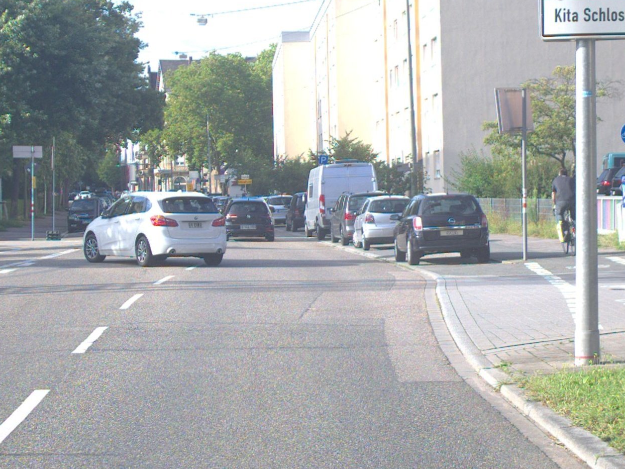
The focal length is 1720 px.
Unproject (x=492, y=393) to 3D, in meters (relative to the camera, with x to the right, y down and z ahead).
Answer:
(1.36, 1.20, 13.09)

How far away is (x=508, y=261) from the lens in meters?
36.2

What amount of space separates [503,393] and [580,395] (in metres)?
1.04

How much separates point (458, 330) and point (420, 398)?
5.27m

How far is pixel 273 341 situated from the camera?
56.4ft

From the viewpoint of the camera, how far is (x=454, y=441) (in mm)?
10879

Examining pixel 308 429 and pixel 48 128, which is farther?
pixel 48 128

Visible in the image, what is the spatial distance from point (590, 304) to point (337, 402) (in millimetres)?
8673

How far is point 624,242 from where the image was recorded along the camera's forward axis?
4014cm

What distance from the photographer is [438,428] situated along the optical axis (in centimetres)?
1142

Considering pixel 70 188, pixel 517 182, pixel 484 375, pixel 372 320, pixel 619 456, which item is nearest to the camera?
pixel 619 456

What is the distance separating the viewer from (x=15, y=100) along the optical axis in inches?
2428

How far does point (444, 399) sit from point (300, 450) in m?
3.28

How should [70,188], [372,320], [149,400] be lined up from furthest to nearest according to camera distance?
1. [70,188]
2. [372,320]
3. [149,400]

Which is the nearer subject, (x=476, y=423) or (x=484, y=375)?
(x=476, y=423)

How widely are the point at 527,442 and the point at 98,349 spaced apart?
6.80 metres

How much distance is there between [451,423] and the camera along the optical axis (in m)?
11.6

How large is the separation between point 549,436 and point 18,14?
171 ft

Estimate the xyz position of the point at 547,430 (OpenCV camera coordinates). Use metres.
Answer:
(1.54, 1.27, 11.31)

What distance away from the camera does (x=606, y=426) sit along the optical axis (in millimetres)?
10620

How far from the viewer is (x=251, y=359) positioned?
15737 millimetres

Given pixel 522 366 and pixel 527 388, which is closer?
pixel 527 388

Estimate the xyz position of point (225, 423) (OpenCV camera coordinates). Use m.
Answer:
(-0.59, 1.27, 11.62)
